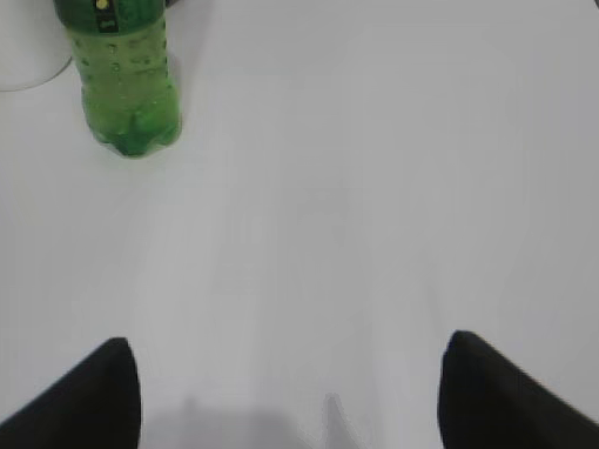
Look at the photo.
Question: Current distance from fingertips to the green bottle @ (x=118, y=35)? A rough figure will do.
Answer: 228 millimetres.

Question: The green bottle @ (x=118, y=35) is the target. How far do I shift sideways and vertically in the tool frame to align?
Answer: Left: 82 millimetres, up: 56 millimetres.

